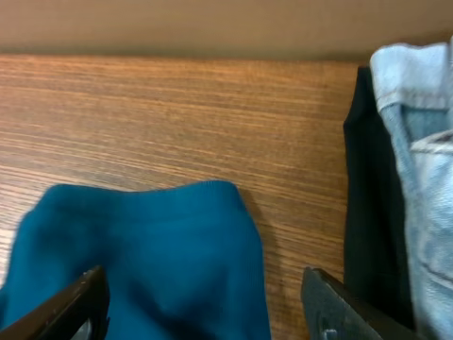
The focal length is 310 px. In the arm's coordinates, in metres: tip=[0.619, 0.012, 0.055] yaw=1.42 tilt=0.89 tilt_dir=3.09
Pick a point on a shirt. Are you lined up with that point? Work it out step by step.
Shirt: pixel (149, 246)
Where the gripper would land, going straight down: (226, 294)
Offset right in the image ≈ -0.040 m
Offset up in the image ≈ 0.022 m
Image right, in the arm's axes = (cos(yaw), sin(yaw)) = (cos(1.42), sin(1.42)) = (0.150, 0.989)
Image up, in the arm's axes = (-sin(yaw), cos(yaw)) = (-0.989, 0.150)
Move = offset right × image right + offset up × image up = -0.040 × (0.150, 0.989) + 0.022 × (-0.989, 0.150) = (-0.028, -0.036) m
Goal = tip + move = (0.619, 0.012) + (-0.028, -0.036) = (0.591, -0.024) m
Length of the move = √((-0.028)² + (-0.036)²) = 0.046 m
Lined up (within 0.02 m)? 0.046 ≥ 0.02, so no
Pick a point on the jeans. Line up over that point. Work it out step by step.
Jeans: pixel (451, 170)
Where the gripper would land, going straight down: (226, 294)
Offset right in the image ≈ 0.071 m
Offset up in the image ≈ 0.028 m
Image right, in the arm's axes = (cos(yaw), sin(yaw)) = (cos(1.42), sin(1.42)) = (0.150, 0.989)
Image up, in the arm's axes = (-sin(yaw), cos(yaw)) = (-0.989, 0.150)
Move = offset right × image right + offset up × image up = 0.071 × (0.150, 0.989) + 0.028 × (-0.989, 0.150) = (-0.017, 0.074) m
Goal = tip + move = (0.619, 0.012) + (-0.017, 0.074) = (0.602, 0.086) m
Length of the move = √((-0.017)² + 0.074²) = 0.076 m
Lined up to begin with (within 0.02 m)? 0.076 ≥ 0.02, so no
